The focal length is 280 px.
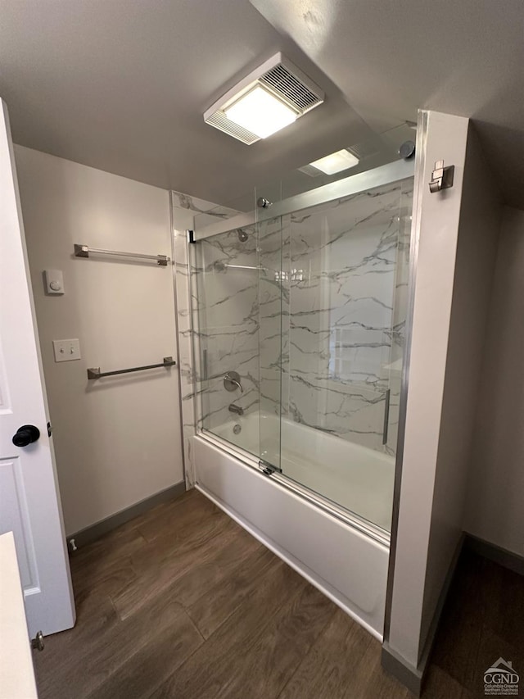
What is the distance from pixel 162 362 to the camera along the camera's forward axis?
2051 mm

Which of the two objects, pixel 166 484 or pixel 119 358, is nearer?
pixel 119 358

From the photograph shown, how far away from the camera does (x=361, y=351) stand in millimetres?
2088

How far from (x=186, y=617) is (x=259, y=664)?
0.40m

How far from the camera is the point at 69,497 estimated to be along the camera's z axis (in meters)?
1.70

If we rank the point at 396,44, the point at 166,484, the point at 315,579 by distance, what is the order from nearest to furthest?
1. the point at 396,44
2. the point at 315,579
3. the point at 166,484

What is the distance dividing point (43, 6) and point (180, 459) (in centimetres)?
233

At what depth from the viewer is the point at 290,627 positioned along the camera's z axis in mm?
1295

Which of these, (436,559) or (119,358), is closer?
(436,559)

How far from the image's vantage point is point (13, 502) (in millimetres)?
1169

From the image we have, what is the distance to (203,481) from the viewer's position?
7.34 ft

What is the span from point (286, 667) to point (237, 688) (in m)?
0.20

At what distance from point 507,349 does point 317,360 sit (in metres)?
1.19

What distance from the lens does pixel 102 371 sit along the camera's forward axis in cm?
176

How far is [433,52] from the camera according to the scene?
623mm

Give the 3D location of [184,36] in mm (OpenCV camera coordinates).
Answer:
(-231, -933, 844)

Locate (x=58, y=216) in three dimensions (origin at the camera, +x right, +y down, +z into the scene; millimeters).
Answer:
(-1106, -721, 1537)

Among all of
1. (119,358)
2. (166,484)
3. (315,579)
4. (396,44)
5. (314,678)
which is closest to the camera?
(396,44)

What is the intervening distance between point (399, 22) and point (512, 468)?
2.00m

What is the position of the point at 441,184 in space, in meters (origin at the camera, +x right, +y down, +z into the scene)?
(0.53, -0.48, 0.83)

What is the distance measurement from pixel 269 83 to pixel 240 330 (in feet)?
5.64

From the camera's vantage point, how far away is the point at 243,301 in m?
2.48

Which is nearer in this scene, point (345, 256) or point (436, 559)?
point (436, 559)
